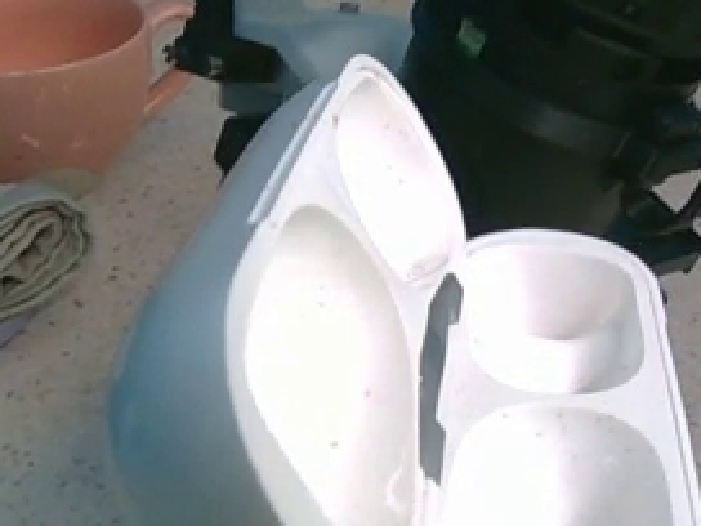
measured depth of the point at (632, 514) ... 6.7 centimetres.
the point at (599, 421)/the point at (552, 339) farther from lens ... The point at (552, 339).
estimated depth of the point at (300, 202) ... 6.6 centimetres.
